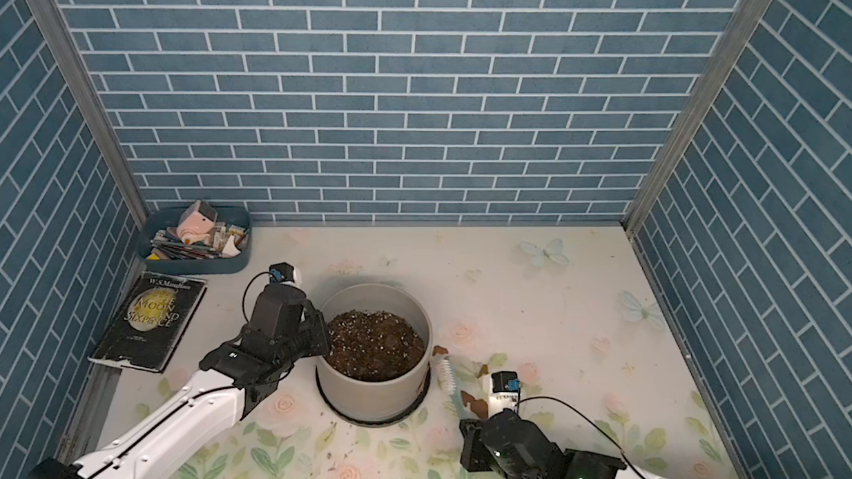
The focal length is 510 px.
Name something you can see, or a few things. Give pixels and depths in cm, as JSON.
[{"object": "black Moon and Sixpence book", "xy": [146, 330], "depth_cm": 102.6}, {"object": "teal plastic storage bin", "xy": [172, 241], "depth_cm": 116.4}]
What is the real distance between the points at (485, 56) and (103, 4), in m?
0.680
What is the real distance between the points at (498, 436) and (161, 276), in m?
0.802
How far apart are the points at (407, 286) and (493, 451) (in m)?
0.525
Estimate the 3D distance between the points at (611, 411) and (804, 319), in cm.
32.9
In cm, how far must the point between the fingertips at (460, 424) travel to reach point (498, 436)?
20.9
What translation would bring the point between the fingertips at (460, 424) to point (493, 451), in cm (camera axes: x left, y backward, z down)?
-0.4, 21.0, -3.1
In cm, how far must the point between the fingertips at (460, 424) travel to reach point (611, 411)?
31.5
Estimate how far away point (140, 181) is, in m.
1.167
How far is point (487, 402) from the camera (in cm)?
75.5
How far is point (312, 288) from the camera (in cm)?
111.3
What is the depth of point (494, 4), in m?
0.874
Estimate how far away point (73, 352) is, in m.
0.966
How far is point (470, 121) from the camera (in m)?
1.048
